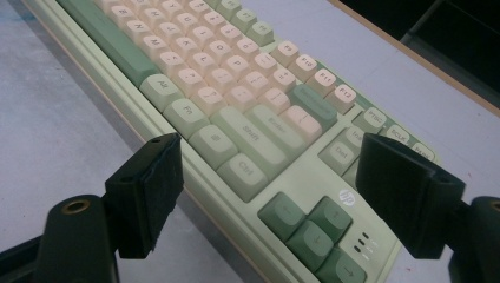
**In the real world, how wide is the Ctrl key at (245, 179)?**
22 mm.

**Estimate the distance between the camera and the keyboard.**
174 mm.

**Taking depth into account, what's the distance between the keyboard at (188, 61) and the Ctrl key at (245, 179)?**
95 mm.

